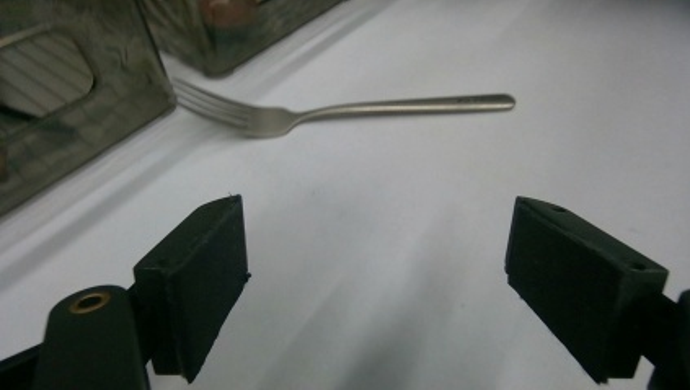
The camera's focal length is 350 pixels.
the fork @ (367, 110) depth (from camera) (centimeters) = 20
farther-by the spot at (406, 92) vs the spot at (108, 257) (centimeters) = 7
foreground pick, the spot at (532, 172) vs the spot at (578, 36) = spot at (532, 172)
Distance (the spot at (406, 92), the fork @ (367, 110)) (centimeters) = 4
the spot at (411, 93) z distance from camera (centimeters) = 21
the spot at (240, 38) camera distance (centimeters) = 21
the spot at (346, 310) camera depth (centimeters) = 13
